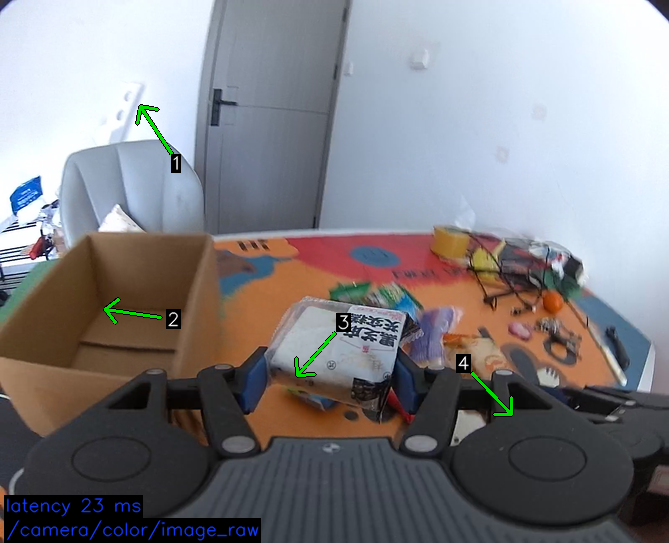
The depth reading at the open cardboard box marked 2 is 30 cm.
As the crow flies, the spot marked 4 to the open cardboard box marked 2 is 39 cm.
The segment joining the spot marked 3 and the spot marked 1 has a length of 191 cm.
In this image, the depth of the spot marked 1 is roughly 133 cm.
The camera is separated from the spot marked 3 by 13 cm.
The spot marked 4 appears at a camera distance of 6 cm.
